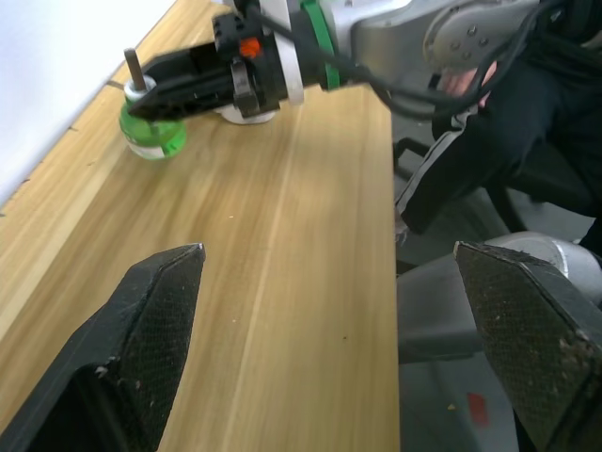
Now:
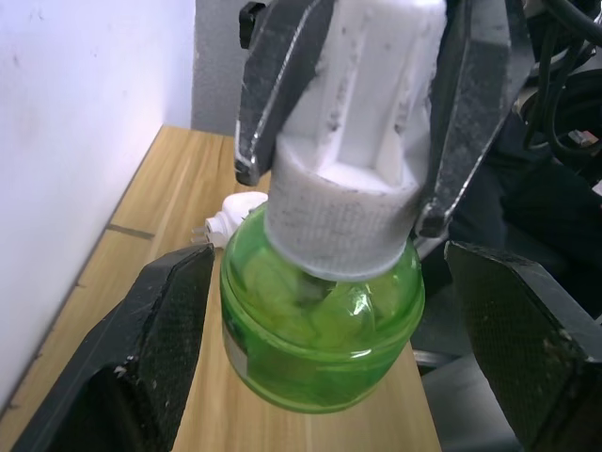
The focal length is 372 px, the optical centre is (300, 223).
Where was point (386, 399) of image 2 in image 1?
[351, 262]
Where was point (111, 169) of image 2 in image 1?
[112, 24]
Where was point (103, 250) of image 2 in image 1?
[100, 101]
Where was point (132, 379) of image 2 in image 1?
on the gripper
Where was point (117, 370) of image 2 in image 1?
on the gripper
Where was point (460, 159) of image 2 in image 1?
moved
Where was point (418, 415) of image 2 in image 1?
[380, 281]
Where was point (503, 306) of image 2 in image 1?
on the gripper
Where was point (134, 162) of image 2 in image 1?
[143, 26]
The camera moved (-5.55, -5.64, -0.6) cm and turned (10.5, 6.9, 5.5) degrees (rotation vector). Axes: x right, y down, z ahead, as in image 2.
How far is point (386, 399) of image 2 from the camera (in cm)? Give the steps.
In image 1: (351, 262)
Lens distortion: small
With the camera's turn undone = (351, 262) rotated by (-10.5, -6.9, -5.5) degrees = (314, 329)
Parallax in x = 314 − 386 = -72 px
Pixels from centre = 314 − 300 = 14 px
Depth = (focal length × move right − pixels from centre × move ahead) / parallax = (372 × (-5.55) − 14 × (-0.6)) / (-72) = (-2064.6 − (-8.4)) / (-72) = -2056.2 / (-72) = 28.6 cm
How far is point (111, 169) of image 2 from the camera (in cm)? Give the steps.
In image 1: (112, 24)
Lens distortion: small
With the camera's turn undone = (112, 24) rotated by (-10.5, -6.9, -5.5) degrees = (53, 114)
Parallax in x = 53 − 111 = -58 px
Pixels from centre = 53 − 300 = -247 px
Depth = (focal length × move right − pixels from centre × move ahead) / parallax = (372 × (-5.55) − (-247) × (-0.6)) / (-58) = (-2064.6 − 148.2) / (-58) = -2212.8 / (-58) = 38.2 cm
